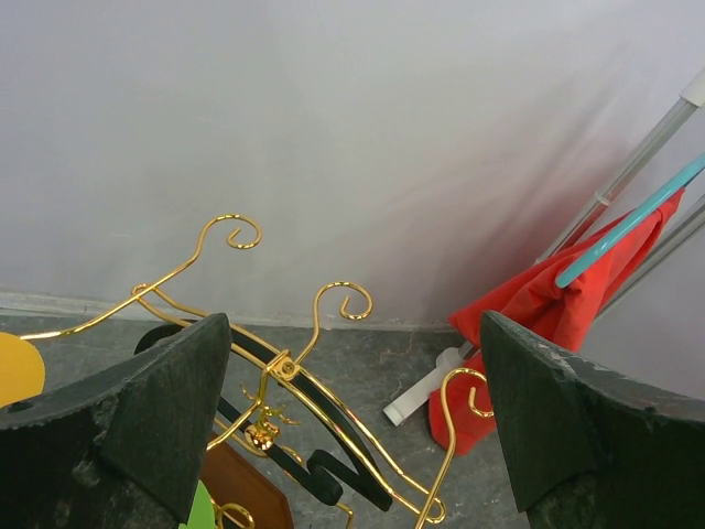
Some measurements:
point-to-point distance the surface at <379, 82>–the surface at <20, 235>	42.6 centimeters.
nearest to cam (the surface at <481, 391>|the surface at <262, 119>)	The surface at <262, 119>.
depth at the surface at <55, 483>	6.3 centimeters.
